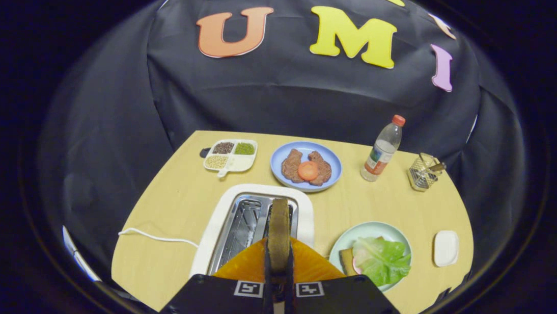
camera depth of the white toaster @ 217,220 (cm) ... 17.2
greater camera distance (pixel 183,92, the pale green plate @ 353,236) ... pixel 183,92
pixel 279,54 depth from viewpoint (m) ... 0.506
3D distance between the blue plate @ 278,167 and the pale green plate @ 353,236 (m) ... 0.283
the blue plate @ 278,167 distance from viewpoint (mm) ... 455
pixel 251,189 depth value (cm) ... 21.1
